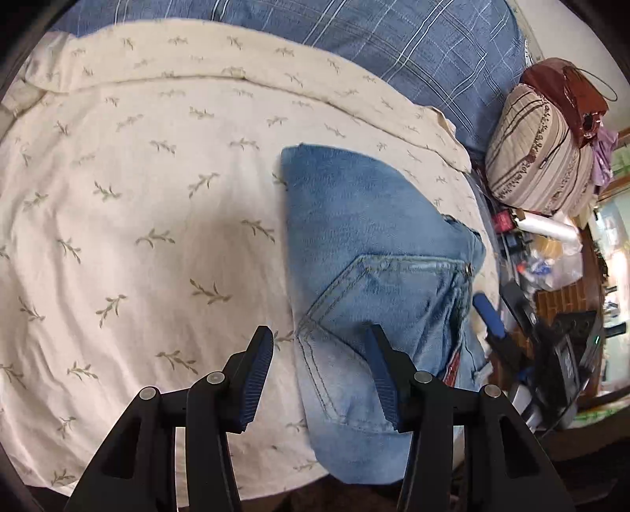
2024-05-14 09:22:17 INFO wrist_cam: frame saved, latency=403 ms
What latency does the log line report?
The log line reports a latency of 403 ms.
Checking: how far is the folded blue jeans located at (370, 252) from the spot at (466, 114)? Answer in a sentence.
The Euclidean distance from the folded blue jeans located at (370, 252) to the spot at (466, 114) measures 51.6 cm.
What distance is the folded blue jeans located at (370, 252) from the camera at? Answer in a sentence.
The distance between the lens and the folded blue jeans located at (370, 252) is 13.6 cm.
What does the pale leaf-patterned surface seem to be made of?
Printed fabric
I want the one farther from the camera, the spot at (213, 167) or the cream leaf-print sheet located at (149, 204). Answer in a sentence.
Measured from the camera, the farther of the spot at (213, 167) and the cream leaf-print sheet located at (149, 204) is the spot at (213, 167).
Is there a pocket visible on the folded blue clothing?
Yes, a stitched pocket is visible on it.
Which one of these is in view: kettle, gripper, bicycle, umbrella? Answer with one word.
Gripper
